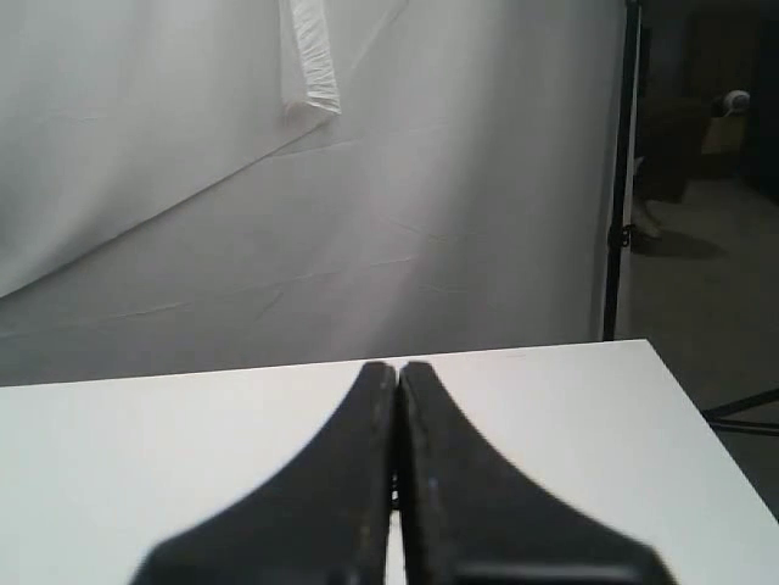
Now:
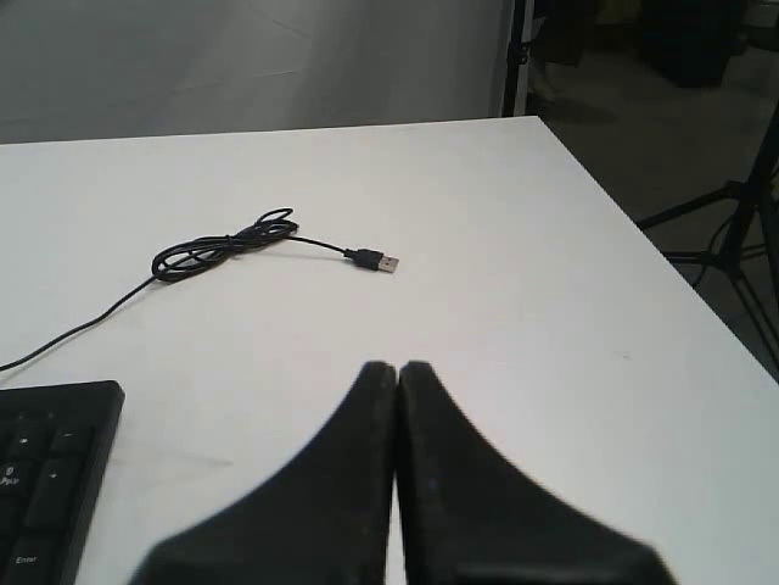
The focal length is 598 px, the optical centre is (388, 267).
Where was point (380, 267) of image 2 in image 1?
hidden
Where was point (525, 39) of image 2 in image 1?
[626, 222]
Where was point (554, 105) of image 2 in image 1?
[659, 241]
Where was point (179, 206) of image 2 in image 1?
hidden
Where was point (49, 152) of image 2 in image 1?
[199, 387]
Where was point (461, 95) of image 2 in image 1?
[563, 271]
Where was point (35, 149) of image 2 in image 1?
[188, 383]
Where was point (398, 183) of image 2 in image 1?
[510, 430]
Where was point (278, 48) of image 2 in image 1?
[389, 240]
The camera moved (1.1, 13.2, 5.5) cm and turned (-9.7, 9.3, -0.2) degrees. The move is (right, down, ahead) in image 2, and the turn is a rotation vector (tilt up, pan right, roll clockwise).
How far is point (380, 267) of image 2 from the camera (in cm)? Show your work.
Match in image 1: hidden, so can't triangulate
Estimated depth: about 43.7 cm
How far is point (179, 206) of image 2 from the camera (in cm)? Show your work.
Match in image 1: hidden, so can't triangulate
Estimated depth: about 51.0 cm
